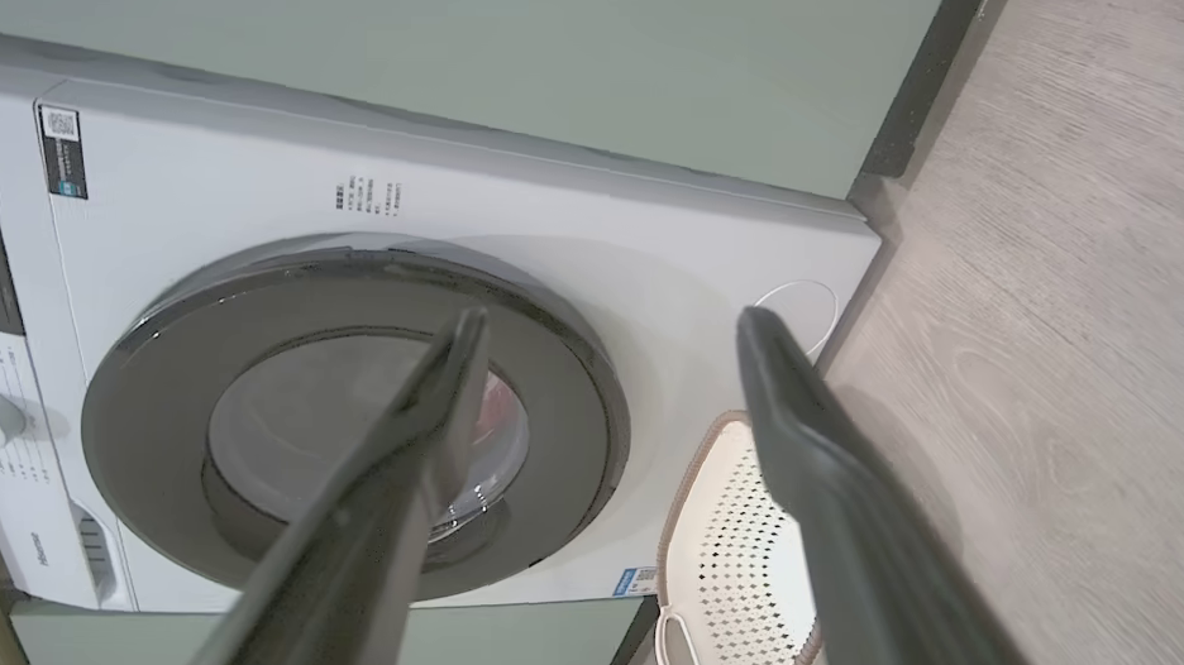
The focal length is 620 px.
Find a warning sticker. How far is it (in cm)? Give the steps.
Position in the image: (56, 119)
Edge pixels: (57, 107), (67, 196)
Size in the image = √((67 − 57)² + (196 − 107)²) = 90 px
Actual size ≈ 6.6 cm
Distance from the camera = focal length × actual size / size in the image = 620 × 6.6 / 90 = 45.5 cm
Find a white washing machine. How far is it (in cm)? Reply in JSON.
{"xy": [196, 243], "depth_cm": 49.0}
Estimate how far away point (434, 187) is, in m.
0.51
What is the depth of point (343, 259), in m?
0.49
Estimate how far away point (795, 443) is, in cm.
7.7
